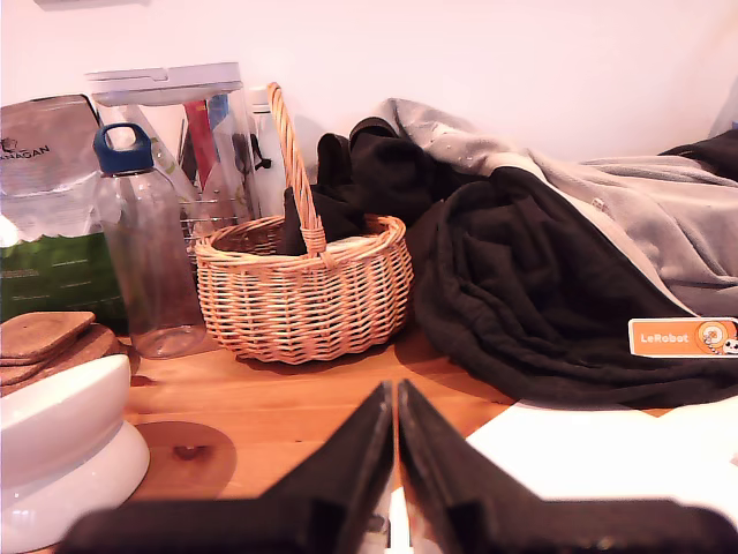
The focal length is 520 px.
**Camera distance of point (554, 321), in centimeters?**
About 42.3 centimeters.

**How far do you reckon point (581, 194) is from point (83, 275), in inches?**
About 19.7 inches.

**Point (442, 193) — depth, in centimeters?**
About 56.9 centimeters.

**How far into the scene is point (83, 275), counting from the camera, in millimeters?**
About 543 millimeters.

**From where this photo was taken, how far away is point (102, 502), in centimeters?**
About 34.7 centimeters.

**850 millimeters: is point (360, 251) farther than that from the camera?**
Nope.

